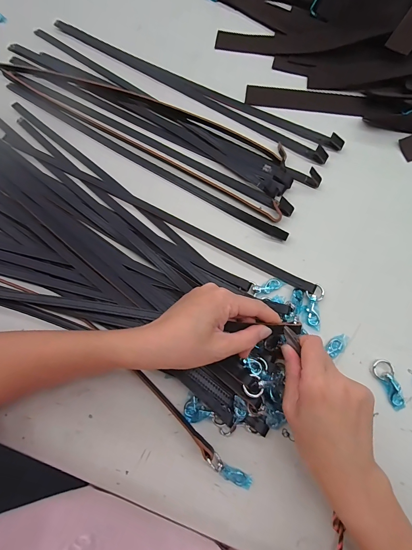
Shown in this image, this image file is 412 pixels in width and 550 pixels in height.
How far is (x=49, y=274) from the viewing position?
0.364 meters

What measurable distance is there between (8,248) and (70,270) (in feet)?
0.314

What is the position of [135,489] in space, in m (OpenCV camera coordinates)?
(-0.073, 0.225, 0.307)

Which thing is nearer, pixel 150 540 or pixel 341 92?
pixel 150 540

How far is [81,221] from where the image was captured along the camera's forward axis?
1.240 ft

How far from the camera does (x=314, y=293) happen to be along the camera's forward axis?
352 mm

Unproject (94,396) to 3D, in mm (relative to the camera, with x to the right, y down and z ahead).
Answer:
(-126, 138, 334)

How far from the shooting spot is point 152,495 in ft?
1.002

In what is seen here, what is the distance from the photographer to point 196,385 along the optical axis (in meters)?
0.311

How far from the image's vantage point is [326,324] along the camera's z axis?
0.346 meters

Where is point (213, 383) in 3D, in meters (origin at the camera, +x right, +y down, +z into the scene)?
(0.009, 0.117, 0.313)

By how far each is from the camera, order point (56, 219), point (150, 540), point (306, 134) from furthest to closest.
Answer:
1. point (306, 134)
2. point (56, 219)
3. point (150, 540)

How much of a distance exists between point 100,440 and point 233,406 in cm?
15.3

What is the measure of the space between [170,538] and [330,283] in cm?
31.6

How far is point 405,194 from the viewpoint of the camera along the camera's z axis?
0.388m

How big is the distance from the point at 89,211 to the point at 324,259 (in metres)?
0.313

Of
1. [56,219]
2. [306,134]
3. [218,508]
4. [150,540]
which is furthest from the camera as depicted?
[306,134]

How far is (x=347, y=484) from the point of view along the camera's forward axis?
9.54 inches

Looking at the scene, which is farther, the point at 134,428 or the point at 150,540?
the point at 134,428

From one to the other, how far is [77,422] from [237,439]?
0.588 feet

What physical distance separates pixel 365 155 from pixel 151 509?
50.7 cm

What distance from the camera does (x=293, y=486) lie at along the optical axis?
11.99 inches

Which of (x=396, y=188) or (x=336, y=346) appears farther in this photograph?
(x=396, y=188)
